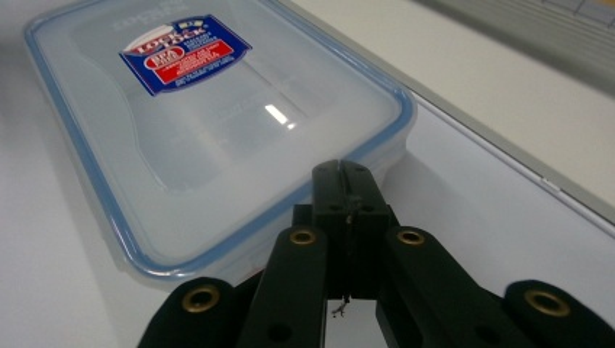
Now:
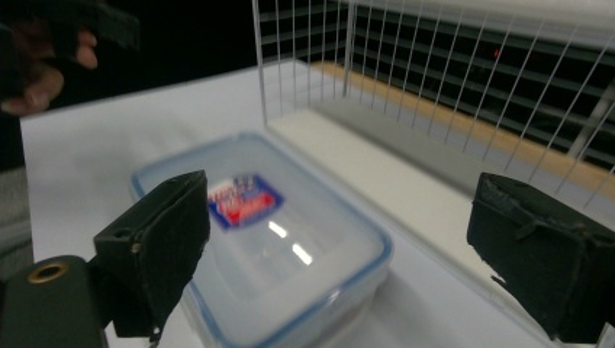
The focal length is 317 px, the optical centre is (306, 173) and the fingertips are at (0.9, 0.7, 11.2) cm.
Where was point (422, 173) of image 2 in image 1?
[455, 24]
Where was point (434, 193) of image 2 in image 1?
[470, 50]
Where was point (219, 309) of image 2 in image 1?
[138, 206]
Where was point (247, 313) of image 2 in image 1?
[182, 209]
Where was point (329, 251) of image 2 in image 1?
[317, 115]
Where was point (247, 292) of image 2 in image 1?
[187, 176]
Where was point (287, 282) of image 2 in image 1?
[255, 156]
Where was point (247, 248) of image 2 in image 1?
[188, 114]
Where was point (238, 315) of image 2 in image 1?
[167, 212]
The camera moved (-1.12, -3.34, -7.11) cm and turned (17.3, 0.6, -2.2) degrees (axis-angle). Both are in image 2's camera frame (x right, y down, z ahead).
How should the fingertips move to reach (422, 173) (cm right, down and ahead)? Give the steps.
Same point in image 1: (455, 24)
Lens distortion: small
With the camera's turn undone = (455, 24) rotated by (-17.3, -0.6, 2.2) degrees = (442, 135)
Disparity in y = 135 - 173 = -38 px
Pixels from centre = 135 - 173 = -38 px
Depth = (focal length * move down - pixels from centre * move ahead) / disparity = (317 * (-3.34) - (-38) * (-7.11)) / (-38) = (-1058.78 - 270.18) / (-38) = -1328.96 / (-38) = 35.0 cm
Right of the camera = (x - centre x) * depth / focal length = (422 - 306) * 35.0 / 317 = 12.8 cm
Down from the camera = (y - centre y) * depth / focal length = (173 - 173) * 35.0 / 317 = 0.0 cm
From the fingertips = (right, down, depth) - fingertips = (12.8, 0.0, 35.0) - (0.9, 0.7, 11.2) = (11.9, -0.7, 23.8) cm
Between the fingers? no
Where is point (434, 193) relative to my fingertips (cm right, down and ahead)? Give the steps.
Same point in image 1: (470, 50)
Lens distortion: small
With the camera's turn undone = (470, 50) rotated by (-17.3, -0.6, 2.2) degrees = (458, 157)
Disparity in y = 157 - 193 = -36 px
Pixels from centre = 157 - 173 = -16 px
Depth = (focal length * move down - pixels from centre * move ahead) / disparity = (317 * (-3.34) - (-16) * (-7.11)) / (-36) = (-1058.78 - 113.76) / (-36) = -1172.54 / (-36) = 32.6 cm
Right of the camera = (x - centre x) * depth / focal length = (434 - 306) * 32.6 / 317 = 13.2 cm
Down from the camera = (y - centre y) * depth / focal length = (193 - 173) * 32.6 / 317 = 2.1 cm
From the fingertips = (right, down, depth) - fingertips = (13.2, 2.1, 32.6) - (0.9, 0.7, 11.2) = (12.3, 1.4, 21.4) cm
Between the fingers? no
